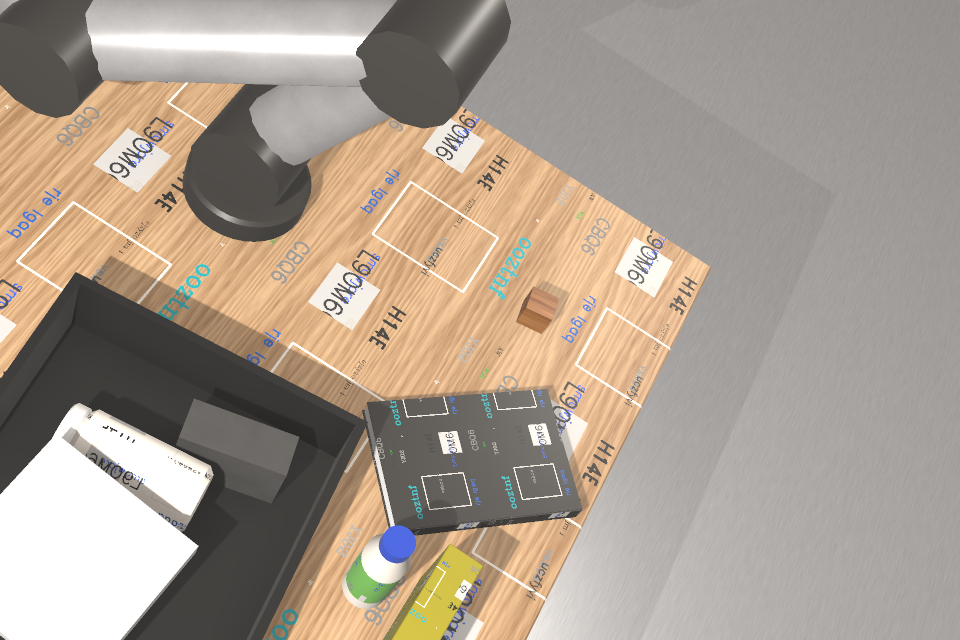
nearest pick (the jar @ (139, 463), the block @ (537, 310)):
The jar.
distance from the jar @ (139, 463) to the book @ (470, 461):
1 ft.
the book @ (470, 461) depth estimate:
5 ft.
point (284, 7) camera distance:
4 ft.
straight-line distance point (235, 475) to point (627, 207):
5 ft.
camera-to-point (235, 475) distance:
4 ft.
